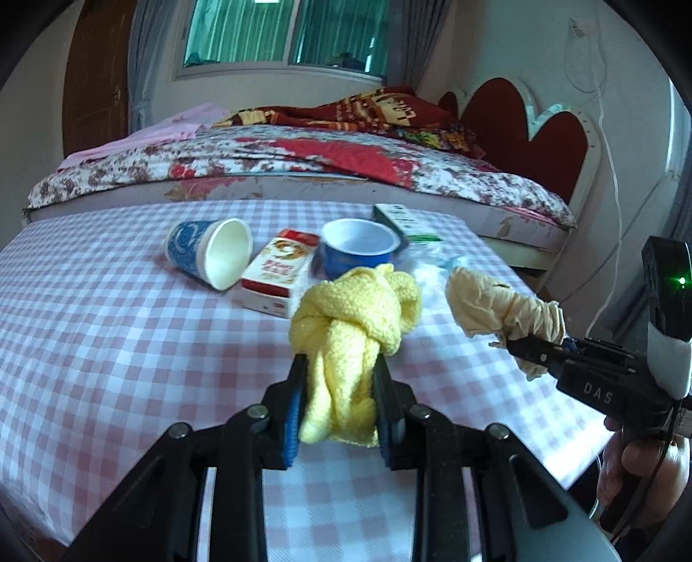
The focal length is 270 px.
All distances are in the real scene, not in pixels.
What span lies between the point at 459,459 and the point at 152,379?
21.1 centimetres

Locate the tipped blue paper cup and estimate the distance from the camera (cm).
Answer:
(208, 253), 21.9 cm

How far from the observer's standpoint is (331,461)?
14.6cm

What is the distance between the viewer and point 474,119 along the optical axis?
3.933ft

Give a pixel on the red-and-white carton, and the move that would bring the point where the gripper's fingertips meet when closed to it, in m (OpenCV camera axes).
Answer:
(277, 272), offset (-0.055, -0.056, 0.108)

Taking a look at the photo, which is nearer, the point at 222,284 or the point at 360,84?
the point at 222,284

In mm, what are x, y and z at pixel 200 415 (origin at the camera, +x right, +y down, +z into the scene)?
(-97, 84, 154)

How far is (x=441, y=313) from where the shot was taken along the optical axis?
0.273 meters

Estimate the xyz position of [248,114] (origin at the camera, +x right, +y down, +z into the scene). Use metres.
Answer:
(-0.432, -0.880, 1.013)

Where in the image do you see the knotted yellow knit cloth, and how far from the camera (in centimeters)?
(353, 317), 10.7 centimeters

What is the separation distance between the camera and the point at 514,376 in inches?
8.28

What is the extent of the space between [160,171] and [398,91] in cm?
155.0

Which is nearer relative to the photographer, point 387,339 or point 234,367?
point 387,339

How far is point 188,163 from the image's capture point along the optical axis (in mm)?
440

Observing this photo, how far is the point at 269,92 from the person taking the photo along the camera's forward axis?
1394 mm

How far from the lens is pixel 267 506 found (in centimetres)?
11.6

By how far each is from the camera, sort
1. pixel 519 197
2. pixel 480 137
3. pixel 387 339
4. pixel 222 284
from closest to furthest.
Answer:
pixel 387 339
pixel 222 284
pixel 519 197
pixel 480 137

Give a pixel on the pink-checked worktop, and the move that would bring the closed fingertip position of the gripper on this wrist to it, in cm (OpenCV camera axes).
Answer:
[130,337], offset (-19.1, 0.4, 5.7)

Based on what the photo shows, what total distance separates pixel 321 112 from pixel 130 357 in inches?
60.73

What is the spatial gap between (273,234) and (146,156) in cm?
41.4

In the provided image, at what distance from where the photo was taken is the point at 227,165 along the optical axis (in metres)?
0.463
